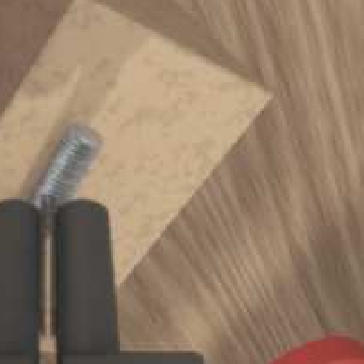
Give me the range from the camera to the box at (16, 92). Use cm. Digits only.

12.2

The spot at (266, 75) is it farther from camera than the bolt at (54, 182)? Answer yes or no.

Yes.

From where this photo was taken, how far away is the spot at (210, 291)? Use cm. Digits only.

36.1

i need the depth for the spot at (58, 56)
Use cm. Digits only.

12.0

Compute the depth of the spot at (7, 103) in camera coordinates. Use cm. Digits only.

12.3

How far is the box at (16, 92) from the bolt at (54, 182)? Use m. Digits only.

0.020

